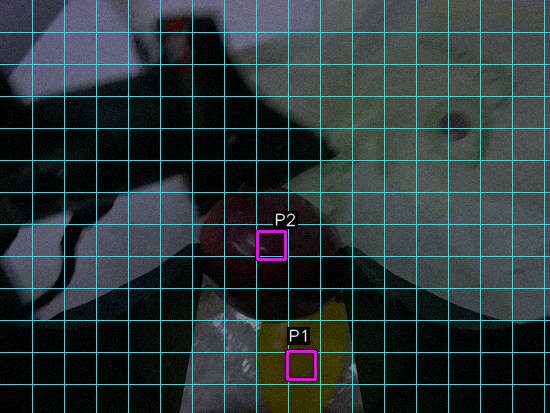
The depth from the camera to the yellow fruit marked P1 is 9 inches.
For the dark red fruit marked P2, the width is 2 inches.
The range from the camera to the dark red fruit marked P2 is 5 inches.
